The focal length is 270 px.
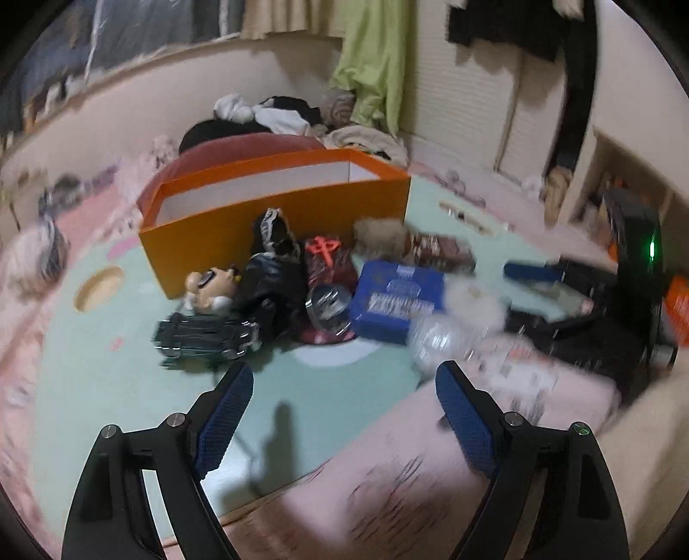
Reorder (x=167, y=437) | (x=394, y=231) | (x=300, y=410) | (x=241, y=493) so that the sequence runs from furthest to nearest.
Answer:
(x=394, y=231), (x=300, y=410), (x=241, y=493), (x=167, y=437)

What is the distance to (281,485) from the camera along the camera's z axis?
111 mm

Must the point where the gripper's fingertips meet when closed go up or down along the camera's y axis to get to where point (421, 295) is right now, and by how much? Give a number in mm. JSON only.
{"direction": "up", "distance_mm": 33}

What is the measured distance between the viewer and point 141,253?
0.824 ft

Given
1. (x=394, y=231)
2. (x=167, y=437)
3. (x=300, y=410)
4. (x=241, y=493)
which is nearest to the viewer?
(x=167, y=437)

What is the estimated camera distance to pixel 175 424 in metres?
0.064

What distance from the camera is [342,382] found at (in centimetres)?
15.9

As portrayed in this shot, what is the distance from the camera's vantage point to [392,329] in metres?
0.168

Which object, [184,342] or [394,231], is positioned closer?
[184,342]

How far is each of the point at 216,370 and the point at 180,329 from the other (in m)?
0.038

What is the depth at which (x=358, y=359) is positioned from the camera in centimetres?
17.2

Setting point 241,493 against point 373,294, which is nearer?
point 241,493

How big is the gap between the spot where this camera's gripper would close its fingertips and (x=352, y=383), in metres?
0.037

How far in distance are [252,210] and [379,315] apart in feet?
0.404

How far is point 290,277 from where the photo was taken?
174 mm

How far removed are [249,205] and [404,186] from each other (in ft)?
0.482

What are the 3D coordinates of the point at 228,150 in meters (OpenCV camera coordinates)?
(-0.187, -0.231, 0.355)

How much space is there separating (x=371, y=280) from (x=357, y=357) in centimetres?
5.8

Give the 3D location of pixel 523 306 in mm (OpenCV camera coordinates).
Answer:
(169, 13, 207)

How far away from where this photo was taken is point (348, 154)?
1.049 ft

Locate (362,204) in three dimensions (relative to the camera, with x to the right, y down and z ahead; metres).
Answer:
(0.017, -0.079, 0.230)

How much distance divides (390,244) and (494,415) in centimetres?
17.8

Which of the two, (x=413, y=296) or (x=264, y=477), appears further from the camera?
(x=413, y=296)

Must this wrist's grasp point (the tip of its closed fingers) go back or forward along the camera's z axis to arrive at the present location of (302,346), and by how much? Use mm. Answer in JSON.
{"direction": "forward", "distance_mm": 47}

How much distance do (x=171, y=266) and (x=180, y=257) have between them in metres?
0.012

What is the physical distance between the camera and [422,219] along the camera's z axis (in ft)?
1.019

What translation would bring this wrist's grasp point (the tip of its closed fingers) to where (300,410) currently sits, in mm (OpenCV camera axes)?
(-25, 35, 14)
